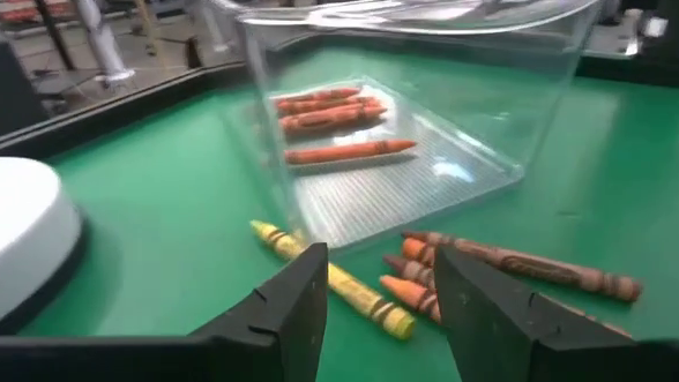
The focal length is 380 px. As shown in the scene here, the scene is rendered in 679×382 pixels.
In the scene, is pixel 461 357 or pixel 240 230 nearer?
pixel 461 357

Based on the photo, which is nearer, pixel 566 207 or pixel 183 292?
pixel 183 292

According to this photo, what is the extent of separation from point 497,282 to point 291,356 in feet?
0.148

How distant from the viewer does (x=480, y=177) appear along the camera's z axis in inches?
8.18

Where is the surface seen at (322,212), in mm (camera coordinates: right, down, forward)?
(-8, 11, 189)

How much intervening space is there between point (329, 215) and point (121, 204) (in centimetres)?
11.6

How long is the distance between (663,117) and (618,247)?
167 mm

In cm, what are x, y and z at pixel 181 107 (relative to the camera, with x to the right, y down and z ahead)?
(-13.4, -7.1, 32.0)

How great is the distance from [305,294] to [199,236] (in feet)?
0.412

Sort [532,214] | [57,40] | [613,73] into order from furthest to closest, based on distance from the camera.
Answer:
[57,40], [613,73], [532,214]

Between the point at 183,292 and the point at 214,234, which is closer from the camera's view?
the point at 183,292

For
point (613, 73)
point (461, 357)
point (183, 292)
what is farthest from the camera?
point (613, 73)

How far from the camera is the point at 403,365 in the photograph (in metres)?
0.122

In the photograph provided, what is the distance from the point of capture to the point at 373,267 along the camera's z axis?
0.521ft

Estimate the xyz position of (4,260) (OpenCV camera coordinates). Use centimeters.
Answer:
(-12.1, 2.5, 13.7)

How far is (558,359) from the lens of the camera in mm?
53

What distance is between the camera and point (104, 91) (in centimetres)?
269.6

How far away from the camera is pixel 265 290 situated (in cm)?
7.4

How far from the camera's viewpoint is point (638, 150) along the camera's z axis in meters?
0.225

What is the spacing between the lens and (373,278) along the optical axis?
0.153m

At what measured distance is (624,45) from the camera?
32.8 centimetres

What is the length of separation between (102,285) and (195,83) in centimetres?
22.9

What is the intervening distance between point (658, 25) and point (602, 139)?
0.145 metres
